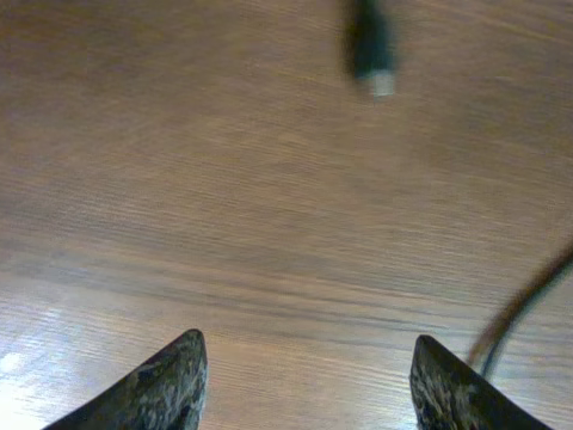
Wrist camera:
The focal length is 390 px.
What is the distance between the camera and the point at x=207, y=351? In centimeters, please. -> The camera is 19.7 centimeters from the point at x=207, y=351.
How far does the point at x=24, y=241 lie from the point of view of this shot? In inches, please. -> Around 7.6 inches.
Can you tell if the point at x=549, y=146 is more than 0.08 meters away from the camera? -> Yes.
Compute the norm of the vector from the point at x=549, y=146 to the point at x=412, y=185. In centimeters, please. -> approx 7.3 centimeters
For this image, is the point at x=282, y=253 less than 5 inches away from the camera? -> No.
